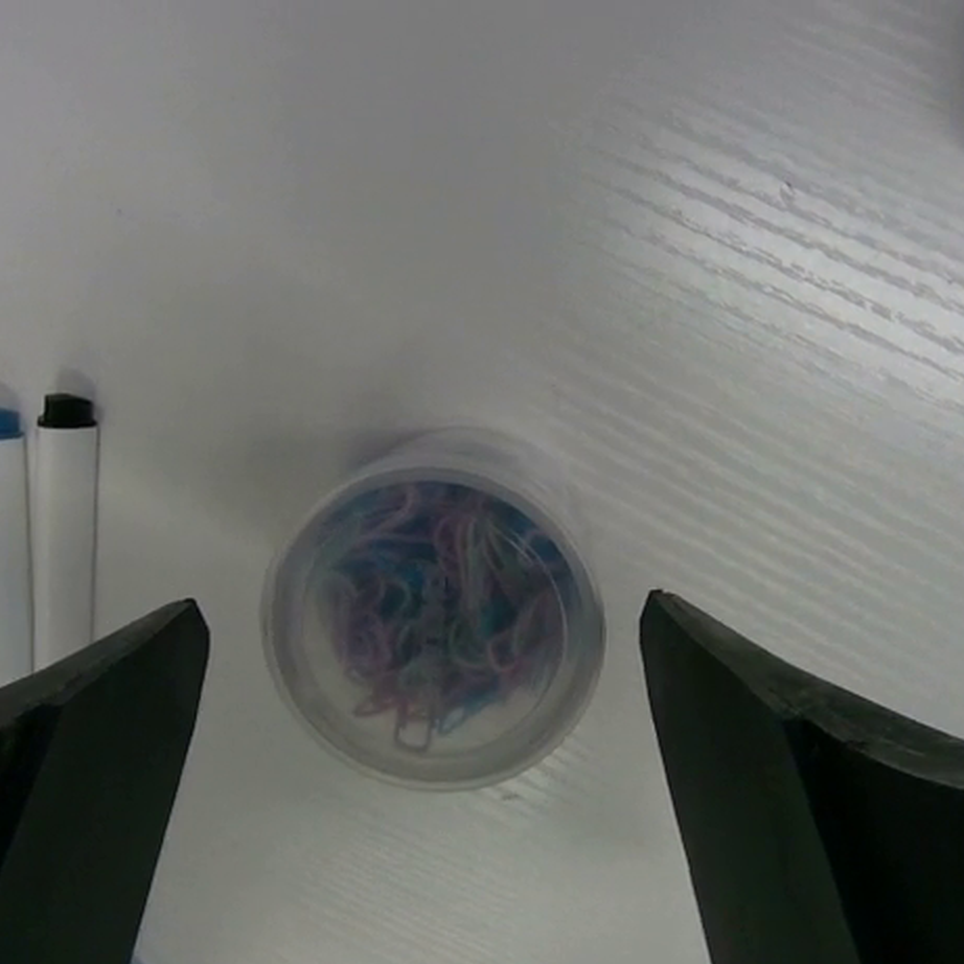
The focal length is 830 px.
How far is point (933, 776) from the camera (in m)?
0.068
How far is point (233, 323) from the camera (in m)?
0.191
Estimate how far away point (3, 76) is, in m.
0.184
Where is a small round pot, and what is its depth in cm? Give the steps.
Pixel: (431, 607)
Edges: (336, 496), (534, 760)
Apparent size = sqrt((534 - 336)^2 + (760 - 496)^2) = 330 px
Actual size: about 6.0 cm
Depth = focal length * actual size / apparent size = 830 * 6.0 / 330 = 15.1 cm
